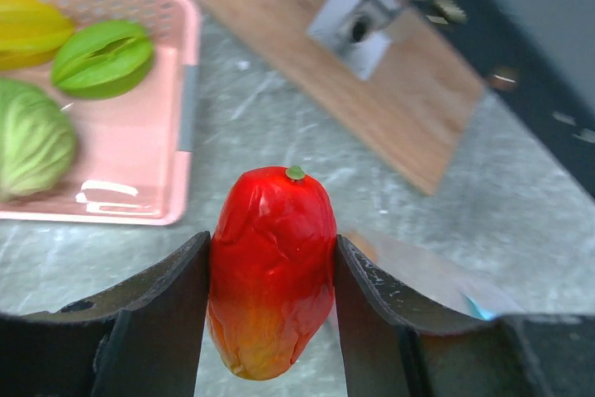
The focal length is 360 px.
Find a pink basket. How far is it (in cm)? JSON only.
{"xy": [124, 186], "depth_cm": 36.1}
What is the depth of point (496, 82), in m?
0.20
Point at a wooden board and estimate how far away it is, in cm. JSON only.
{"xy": [406, 111], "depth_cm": 49.4}
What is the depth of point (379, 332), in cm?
7.5
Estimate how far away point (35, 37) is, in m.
0.31
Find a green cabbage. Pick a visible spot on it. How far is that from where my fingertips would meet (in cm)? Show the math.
Where the fingertips would meet: pixel (275, 242), depth ~ 14.9 cm
Green cabbage: pixel (7, 130), depth ~ 26.1 cm
Forward = object depth - fingertip depth = 26.1 - 14.9 = 11.2 cm
Right of the fingertips ~ -20.3 cm
Down from the fingertips ~ -7.0 cm
Distance = sqrt(forward**2 + right**2 + down**2) = sqrt(11.2**2 + (-20.3)**2 + (-7.0)**2) = 24.2 cm
